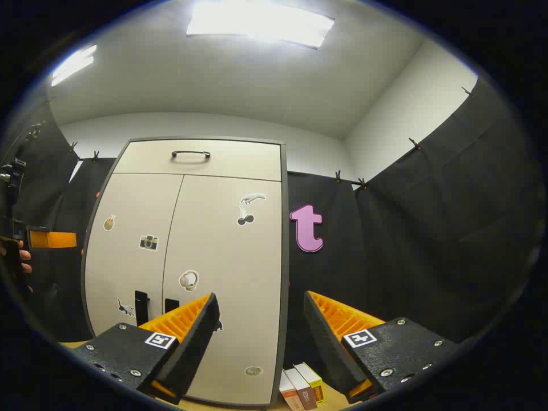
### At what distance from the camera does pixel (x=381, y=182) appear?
The camera is 84.7 centimeters from pixel (x=381, y=182).

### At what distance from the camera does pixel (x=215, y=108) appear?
The camera is 167.8 centimeters from pixel (x=215, y=108).

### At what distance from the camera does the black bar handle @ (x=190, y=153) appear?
The camera is 47.5 centimeters from the black bar handle @ (x=190, y=153).

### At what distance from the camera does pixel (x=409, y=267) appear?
The camera is 55.7 centimeters from pixel (x=409, y=267).

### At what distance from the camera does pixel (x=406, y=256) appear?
The camera is 59.6 centimeters from pixel (x=406, y=256).

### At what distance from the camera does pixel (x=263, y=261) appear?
The camera is 36.1 centimeters from pixel (x=263, y=261).

